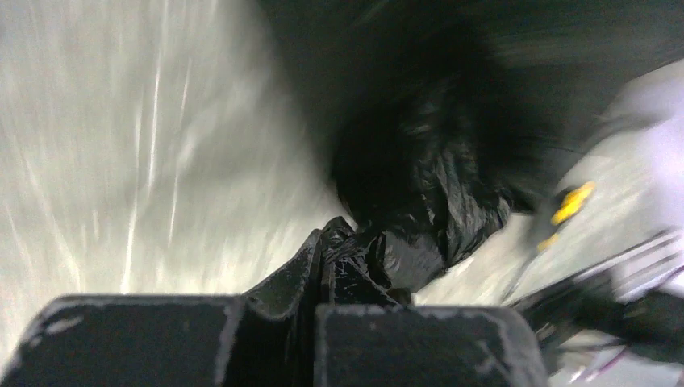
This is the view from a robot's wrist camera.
(1) Which of these is closer to the viewer: the point at column 103, row 181 or the point at column 440, row 135?
Solution: The closer one is the point at column 103, row 181.
(2) Has the point at column 40, row 52 got more than 200 mm of space between it and the camera?
Solution: yes
(3) what depth is the point at column 615, row 319 at
Solution: It's 468 mm away.
